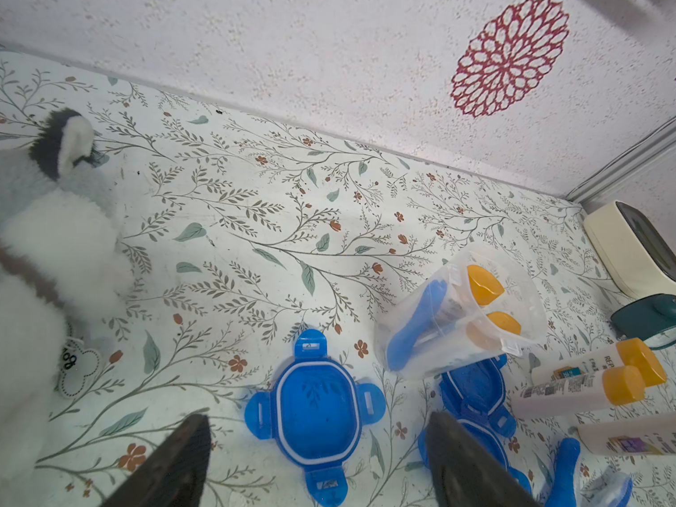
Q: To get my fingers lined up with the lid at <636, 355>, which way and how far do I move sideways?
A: right by 316mm
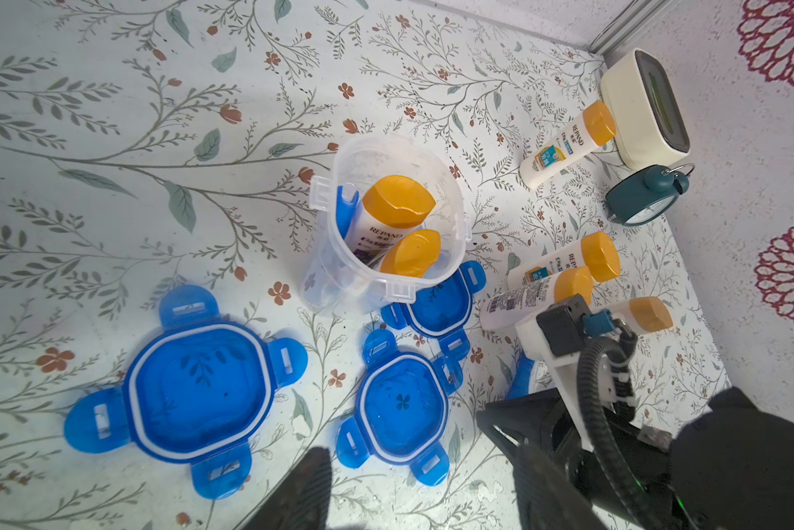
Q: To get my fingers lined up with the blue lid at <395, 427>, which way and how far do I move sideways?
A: left by 30mm
